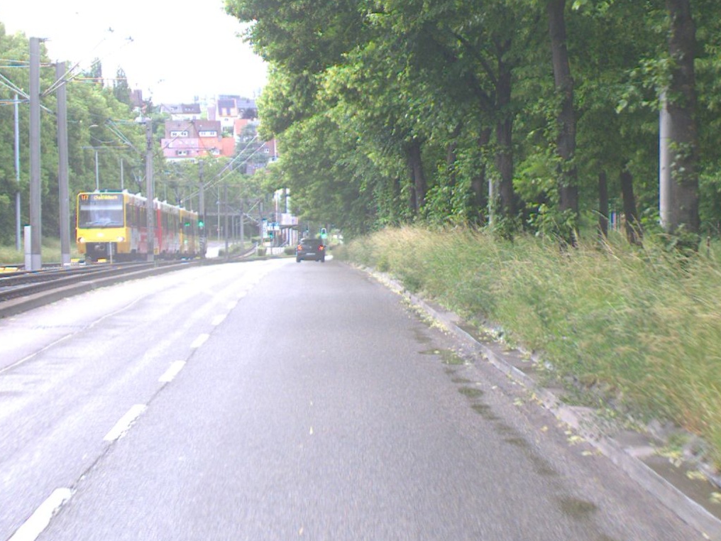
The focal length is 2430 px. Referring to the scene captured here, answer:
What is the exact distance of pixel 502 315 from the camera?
30309 millimetres

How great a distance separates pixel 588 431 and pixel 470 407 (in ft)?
7.27

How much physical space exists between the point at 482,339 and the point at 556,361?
6.31 m

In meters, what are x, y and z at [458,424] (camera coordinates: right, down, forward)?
(0.69, 1.09, 17.32)

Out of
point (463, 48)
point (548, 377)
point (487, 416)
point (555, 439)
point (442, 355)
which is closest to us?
point (555, 439)

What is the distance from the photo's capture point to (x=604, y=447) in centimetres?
1557

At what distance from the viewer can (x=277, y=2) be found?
139 ft

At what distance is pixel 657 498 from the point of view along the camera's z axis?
42.7ft

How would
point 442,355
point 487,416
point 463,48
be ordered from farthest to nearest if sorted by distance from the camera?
point 463,48, point 442,355, point 487,416

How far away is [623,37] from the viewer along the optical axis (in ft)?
121

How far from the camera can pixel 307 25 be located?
44628 millimetres

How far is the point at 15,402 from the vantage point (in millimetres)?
18936

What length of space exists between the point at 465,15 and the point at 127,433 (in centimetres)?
2217

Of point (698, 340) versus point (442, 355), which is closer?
point (698, 340)

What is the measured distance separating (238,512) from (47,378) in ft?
32.0

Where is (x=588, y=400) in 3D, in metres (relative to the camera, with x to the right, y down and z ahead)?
(1.67, 0.95, 17.83)

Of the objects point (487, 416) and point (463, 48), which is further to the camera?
point (463, 48)

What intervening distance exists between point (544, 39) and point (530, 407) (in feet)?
77.8

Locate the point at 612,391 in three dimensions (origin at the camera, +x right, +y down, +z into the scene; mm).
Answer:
(1841, 879, 17836)

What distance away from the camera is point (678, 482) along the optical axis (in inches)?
507

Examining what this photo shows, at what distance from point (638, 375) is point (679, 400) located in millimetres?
1954

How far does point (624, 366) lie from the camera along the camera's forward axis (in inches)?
688

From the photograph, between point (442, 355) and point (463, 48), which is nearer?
point (442, 355)
